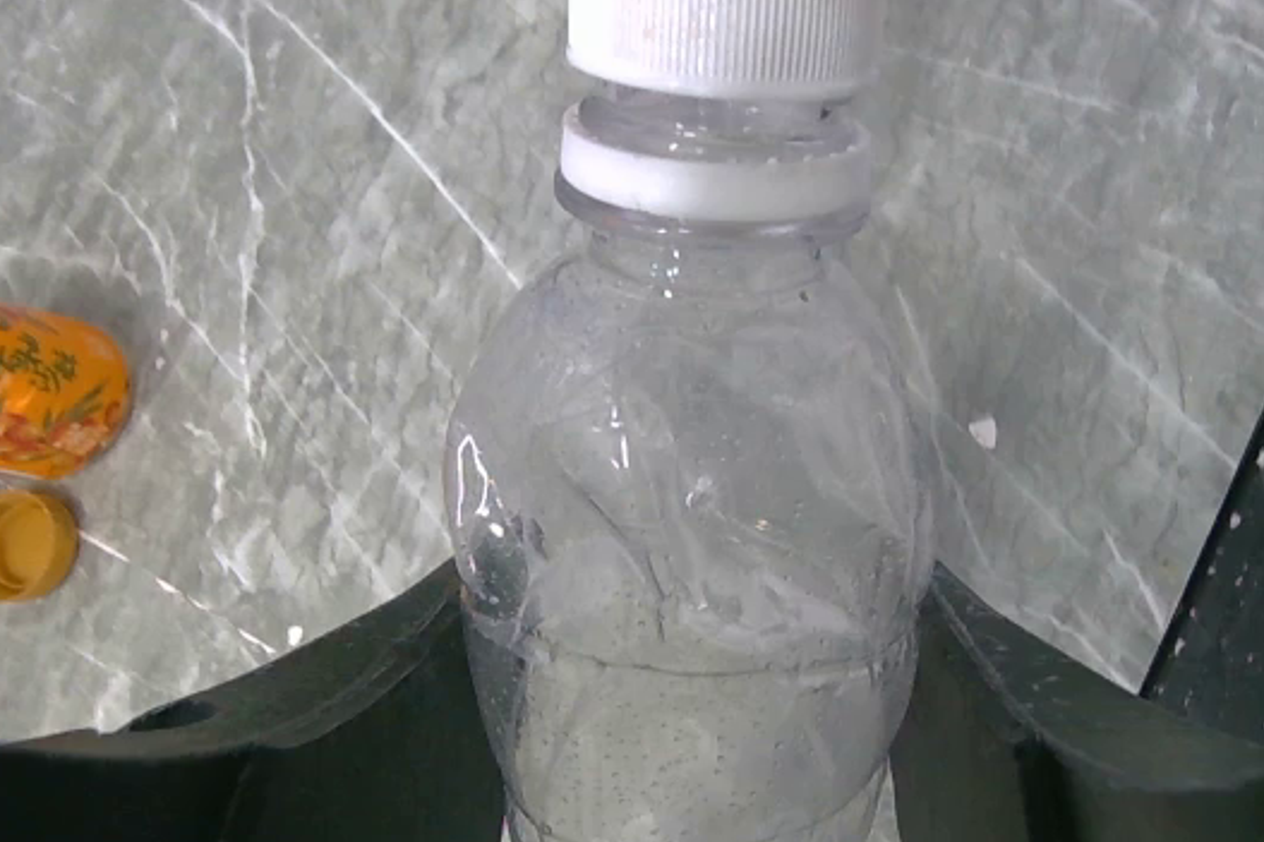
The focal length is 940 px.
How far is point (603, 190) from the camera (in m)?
0.09
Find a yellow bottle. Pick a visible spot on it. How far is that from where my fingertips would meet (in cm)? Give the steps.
Where the fingertips would meet: at (715, 549), depth ≈ 14.9 cm
Yellow bottle: at (61, 382), depth ≈ 32.0 cm
Ahead = object depth − fingertip depth = 32.0 − 14.9 = 17.1 cm
Right of the fingertips ≈ -23.2 cm
Down from the fingertips ≈ -3.7 cm
Distance = √(ahead² + right² + down²) = √(17.1² + (-23.2)² + (-3.7)²) = 29.1 cm
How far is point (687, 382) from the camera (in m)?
0.09
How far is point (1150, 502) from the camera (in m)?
0.28
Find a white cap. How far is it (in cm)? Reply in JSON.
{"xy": [684, 5], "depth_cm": 7.6}
